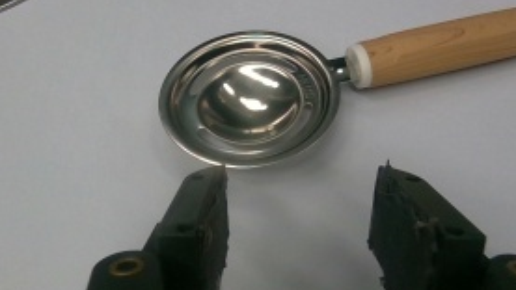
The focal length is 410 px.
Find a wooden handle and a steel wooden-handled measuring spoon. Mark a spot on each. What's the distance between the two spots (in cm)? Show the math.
Wooden handle: pixel (448, 47), depth ≈ 16.2 cm
Steel wooden-handled measuring spoon: pixel (250, 92), depth ≈ 16.7 cm
Difference across the image ≈ 8.1 cm
Depth difference = 16.7 - 16.2 = 0.5 cm
Distance = √(difference across the image² + depth difference²) = √(8.1² + 0.5²) = 8.1 cm
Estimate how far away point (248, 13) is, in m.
0.20
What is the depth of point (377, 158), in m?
0.16
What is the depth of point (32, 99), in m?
0.19
